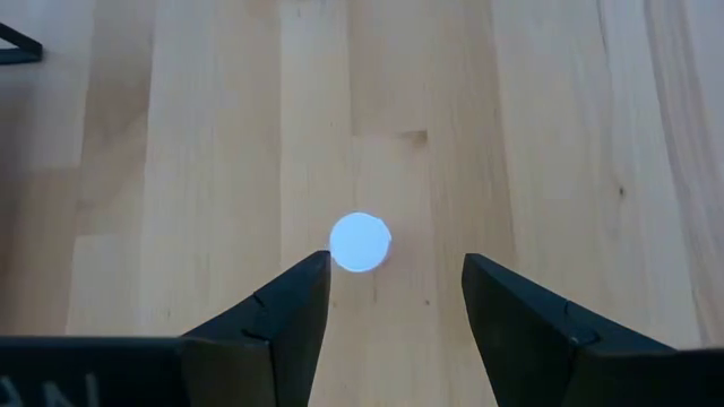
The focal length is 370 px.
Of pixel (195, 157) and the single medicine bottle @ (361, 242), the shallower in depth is the single medicine bottle @ (361, 242).
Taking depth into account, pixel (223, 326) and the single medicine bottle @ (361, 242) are 0.10 meters apart.
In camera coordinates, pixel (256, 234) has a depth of 0.23 meters.
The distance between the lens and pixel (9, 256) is 0.24 meters.
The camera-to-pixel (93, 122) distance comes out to 0.25 meters.
